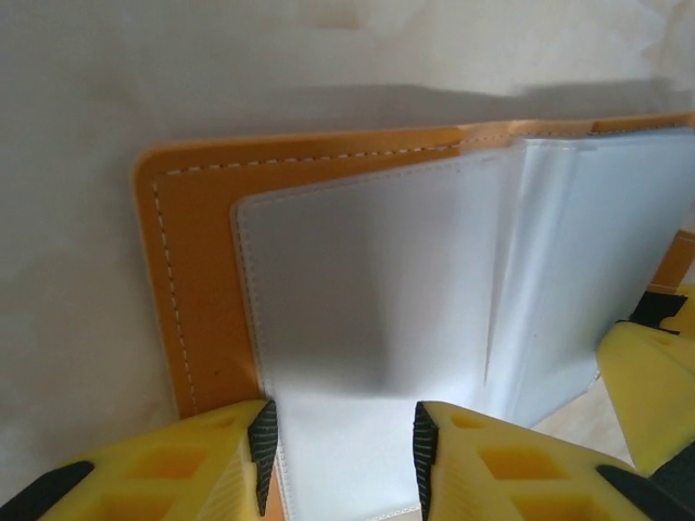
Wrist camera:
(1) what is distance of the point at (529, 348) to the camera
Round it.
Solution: 0.12 metres
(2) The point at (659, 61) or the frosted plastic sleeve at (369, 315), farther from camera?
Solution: The point at (659, 61)
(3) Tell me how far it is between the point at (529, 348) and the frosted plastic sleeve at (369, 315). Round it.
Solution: 0.06 metres
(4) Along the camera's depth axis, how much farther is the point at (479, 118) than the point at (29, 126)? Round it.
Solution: 0.04 metres
